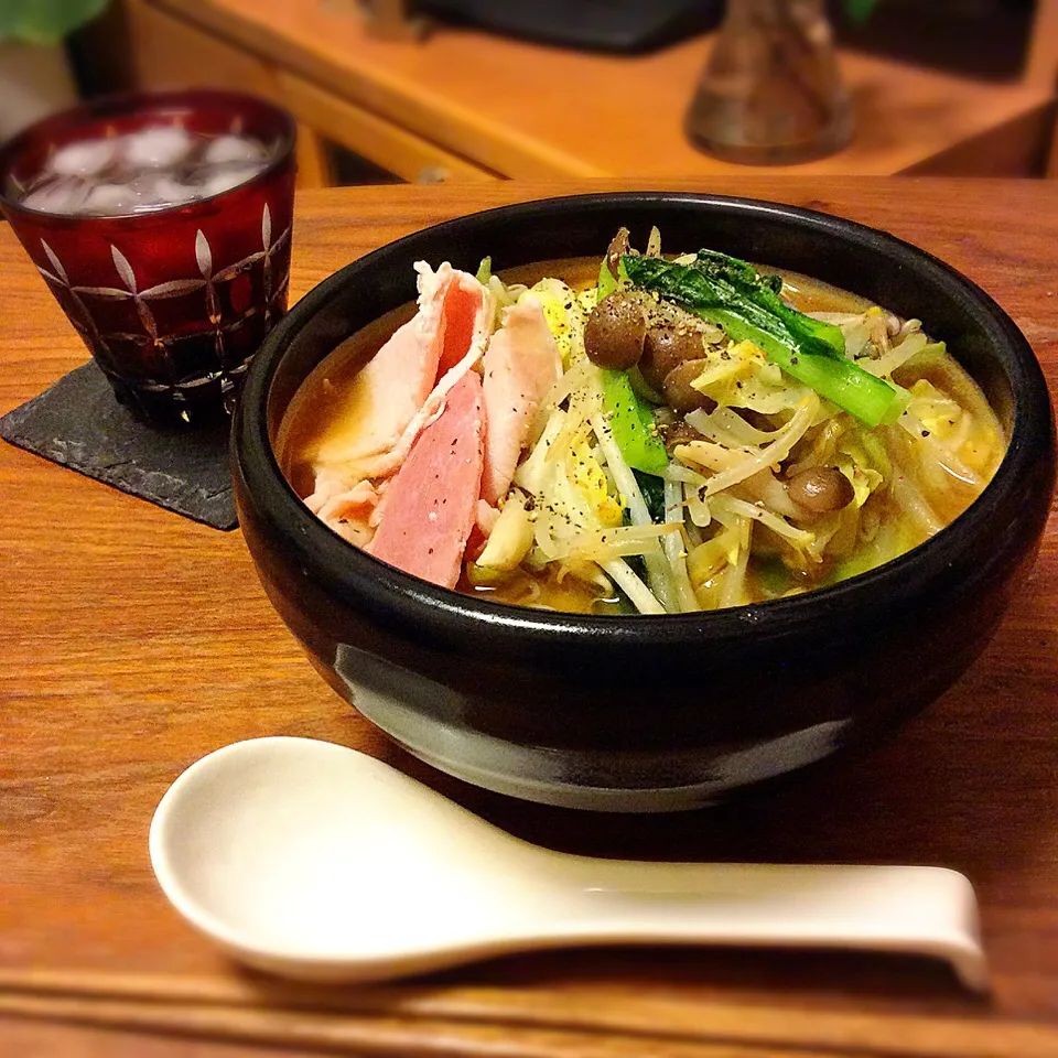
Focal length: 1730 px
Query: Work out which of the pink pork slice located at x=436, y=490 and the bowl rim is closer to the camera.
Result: The bowl rim
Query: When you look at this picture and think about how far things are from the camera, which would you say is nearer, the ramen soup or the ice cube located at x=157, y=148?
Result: The ramen soup
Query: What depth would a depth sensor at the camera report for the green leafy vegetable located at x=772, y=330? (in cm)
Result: 41.1 cm
